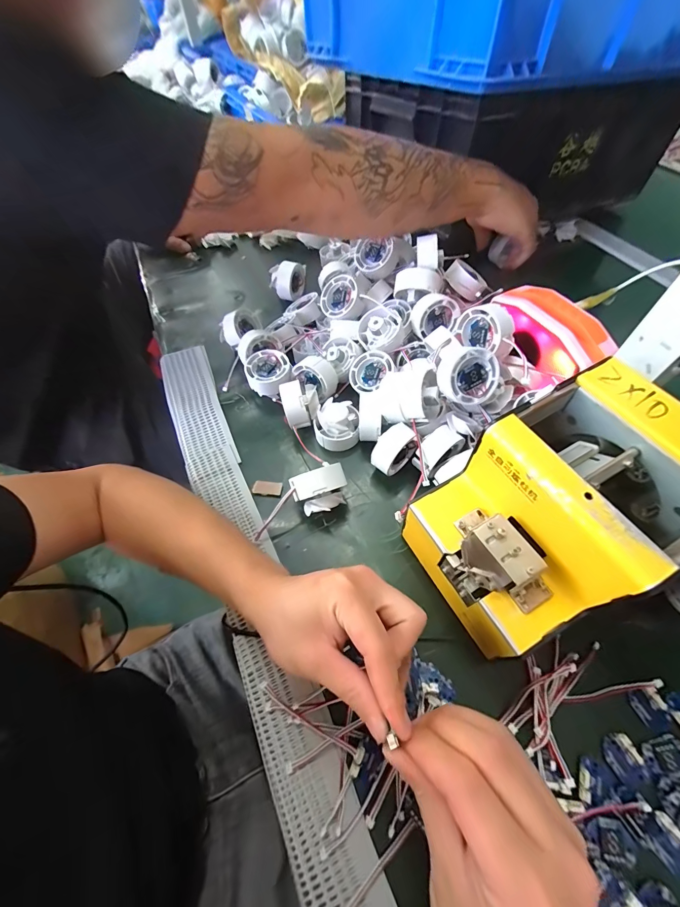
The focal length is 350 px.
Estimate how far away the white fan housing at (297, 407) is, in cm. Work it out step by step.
Edge pixels: (288, 381), (302, 428)
Actual span: about 5.6 cm
Apparent span = sqrt((302 - 288)^2 + (428 - 381)^2) = 49 px
Depth = focal length * actual span / apparent span = 350 * 5.6 / 49 = 40.0 cm
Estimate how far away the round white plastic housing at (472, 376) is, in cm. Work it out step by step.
Edge pixels: (436, 377), (501, 377)
Actual span: about 6.4 cm
Apparent span = 501 - 436 = 65 px
Depth = focal length * actual span / apparent span = 350 * 6.4 / 65 = 34.5 cm
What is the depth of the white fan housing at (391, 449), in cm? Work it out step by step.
Edge pixels: (412, 428), (376, 469)
Actual span: about 5.8 cm
Apparent span = sqrt((412 - 376)^2 + (469 - 428)^2) = 55 px
Depth = focal length * actual span / apparent span = 350 * 5.8 / 55 = 36.9 cm
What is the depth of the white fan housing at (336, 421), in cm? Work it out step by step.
Edge pixels: (333, 398), (333, 452)
Actual span: about 6.1 cm
Apparent span = 452 - 398 = 54 px
Depth = focal length * actual span / apparent span = 350 * 6.1 / 54 = 39.5 cm
